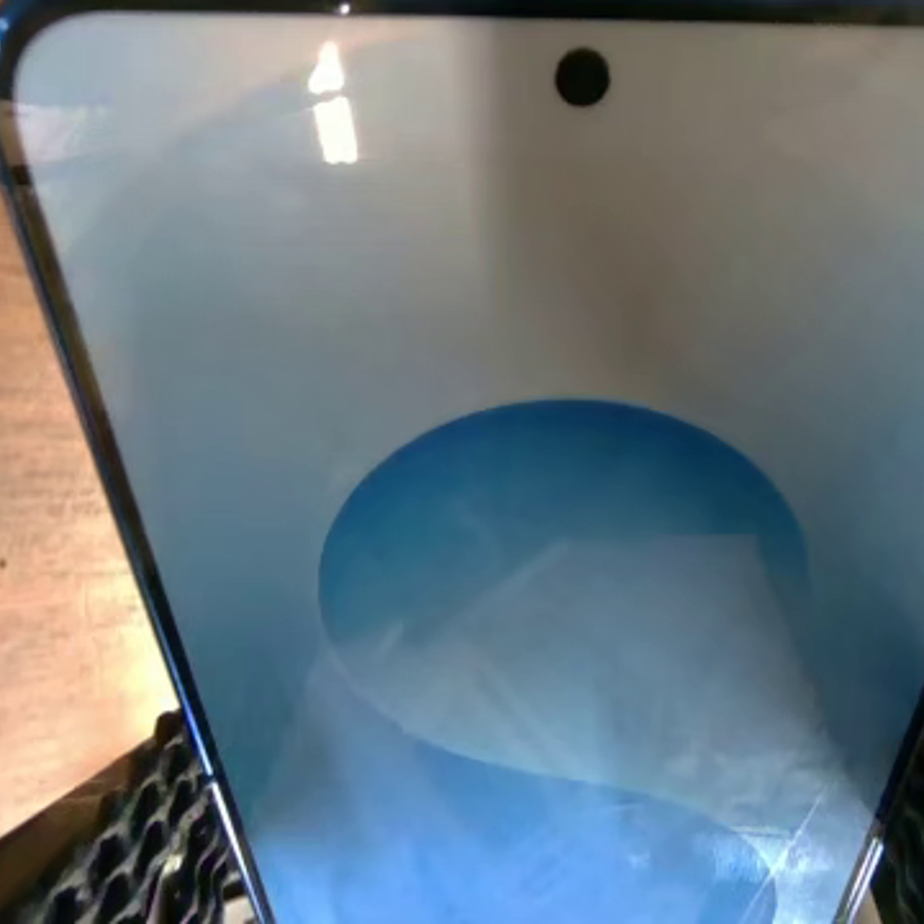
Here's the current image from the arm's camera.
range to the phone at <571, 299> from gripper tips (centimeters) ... 5.7
